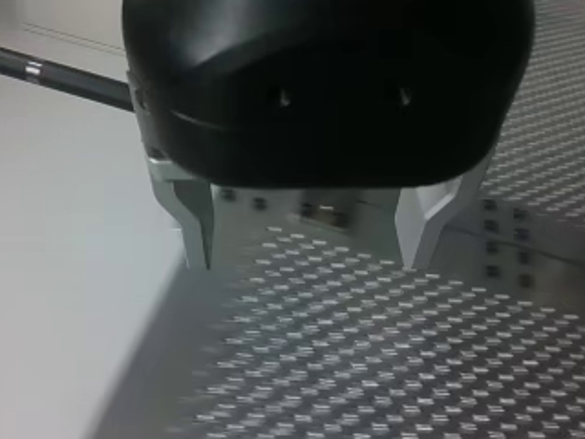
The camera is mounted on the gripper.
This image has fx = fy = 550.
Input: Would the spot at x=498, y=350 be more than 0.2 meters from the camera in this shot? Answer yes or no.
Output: yes
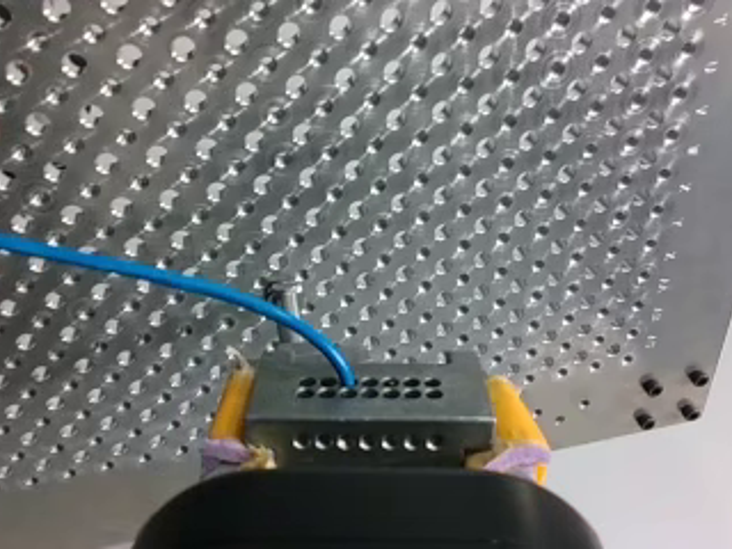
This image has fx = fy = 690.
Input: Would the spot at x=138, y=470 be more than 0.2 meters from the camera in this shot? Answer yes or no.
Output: yes
